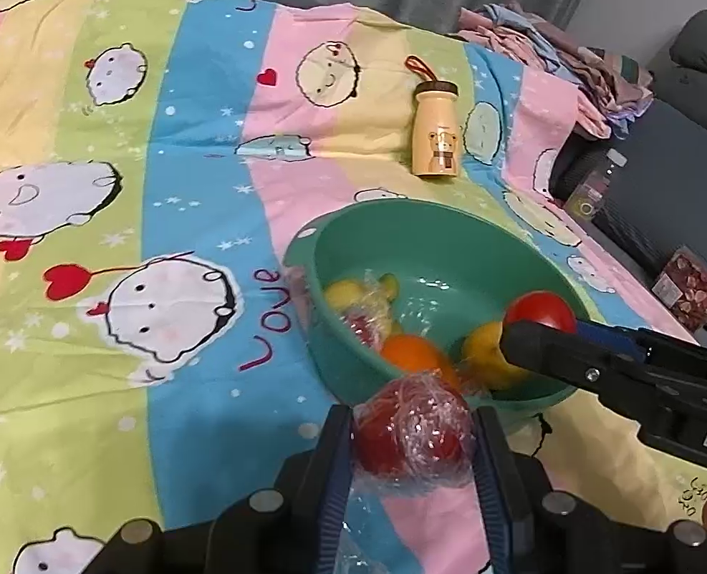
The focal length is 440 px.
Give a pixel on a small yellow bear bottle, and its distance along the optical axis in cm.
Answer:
(437, 131), 57.5 cm

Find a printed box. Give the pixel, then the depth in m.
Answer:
(693, 288), 0.574 m

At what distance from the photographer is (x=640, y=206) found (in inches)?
27.62

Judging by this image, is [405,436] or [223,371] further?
[223,371]

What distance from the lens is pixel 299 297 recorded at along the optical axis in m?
0.35

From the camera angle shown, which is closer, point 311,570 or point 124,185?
point 311,570

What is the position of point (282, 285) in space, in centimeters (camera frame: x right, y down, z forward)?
(-5.7, -0.1, 35.1)

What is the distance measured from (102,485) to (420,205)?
30.9 centimetres

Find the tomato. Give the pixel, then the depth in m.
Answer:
[536,310], 0.167 m

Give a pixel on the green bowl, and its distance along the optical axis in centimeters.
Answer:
[346,227], 32.6 centimeters

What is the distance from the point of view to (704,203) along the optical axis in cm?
63.5

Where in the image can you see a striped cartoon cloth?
(59, 242)

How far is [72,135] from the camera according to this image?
0.43 m

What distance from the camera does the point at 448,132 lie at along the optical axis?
0.58 meters

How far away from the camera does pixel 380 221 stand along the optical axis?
1.151 feet

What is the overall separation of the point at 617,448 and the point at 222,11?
64.9cm

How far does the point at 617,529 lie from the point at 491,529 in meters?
0.03

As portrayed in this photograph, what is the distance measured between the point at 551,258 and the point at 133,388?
519 millimetres

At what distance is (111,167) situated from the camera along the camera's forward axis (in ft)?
1.36

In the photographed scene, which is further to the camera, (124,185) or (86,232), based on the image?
(124,185)

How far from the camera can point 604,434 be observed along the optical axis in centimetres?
30.2

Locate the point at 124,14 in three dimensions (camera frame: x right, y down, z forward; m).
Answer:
(-0.291, -0.327, 0.404)
